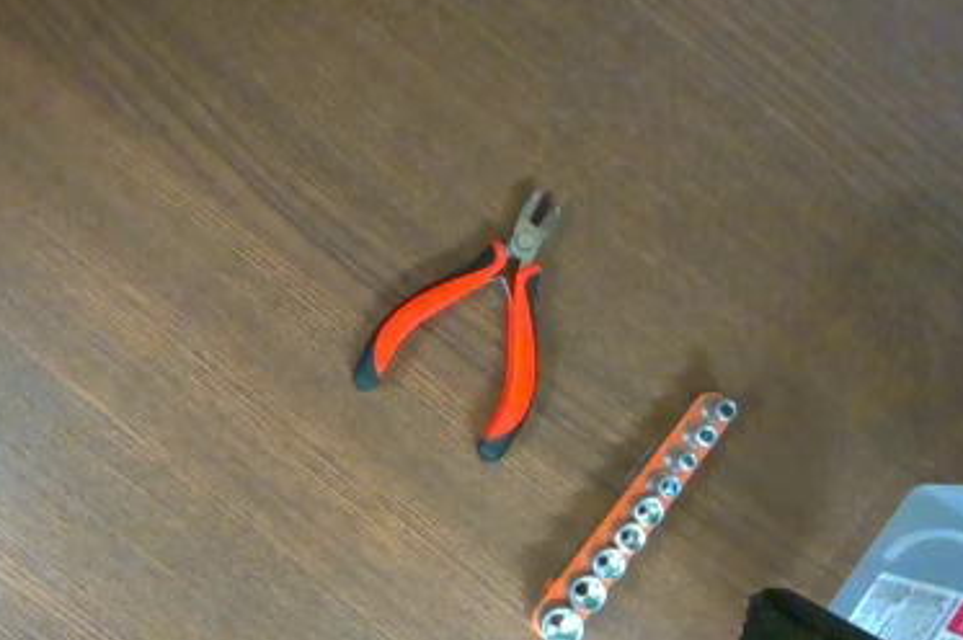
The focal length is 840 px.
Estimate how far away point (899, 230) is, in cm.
35.8
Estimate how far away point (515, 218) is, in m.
0.353
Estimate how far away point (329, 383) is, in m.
0.345
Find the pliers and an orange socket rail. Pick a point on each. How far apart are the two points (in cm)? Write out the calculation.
Pliers: pixel (502, 264), depth ~ 34.4 cm
Orange socket rail: pixel (577, 594), depth ~ 32.8 cm
Gap in the image plane ~ 13.4 cm
Depth gap = 34.4 - 32.8 = 1.6 cm
Distance = sqrt(gap in the image plane**2 + depth gap**2) = sqrt(13.4**2 + 1.6**2) = 13.5 cm
